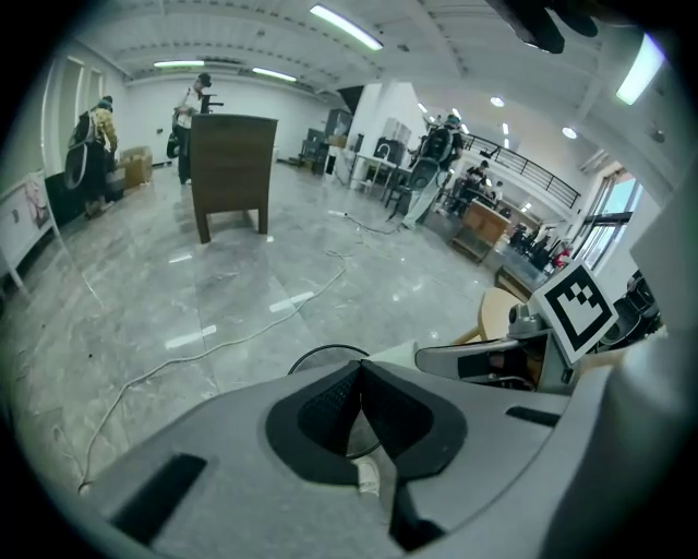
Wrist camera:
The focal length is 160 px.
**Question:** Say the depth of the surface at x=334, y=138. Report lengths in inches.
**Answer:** I'd estimate 137 inches.

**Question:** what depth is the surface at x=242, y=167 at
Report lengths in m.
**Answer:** Estimated at 0.70 meters.

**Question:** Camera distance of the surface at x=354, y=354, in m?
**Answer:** The camera is 0.63 meters from the surface at x=354, y=354.

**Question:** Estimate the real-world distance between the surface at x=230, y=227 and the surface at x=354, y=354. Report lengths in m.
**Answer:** Best guess: 1.22 meters.

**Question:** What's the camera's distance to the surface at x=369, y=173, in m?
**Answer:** About 3.30 meters from the camera.

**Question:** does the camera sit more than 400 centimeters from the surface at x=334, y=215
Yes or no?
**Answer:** No

